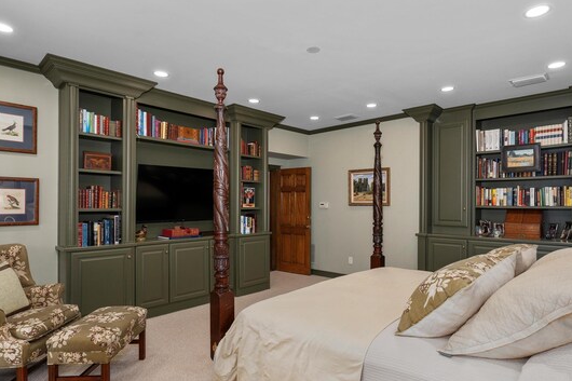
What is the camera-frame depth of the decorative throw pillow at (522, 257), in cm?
205.8
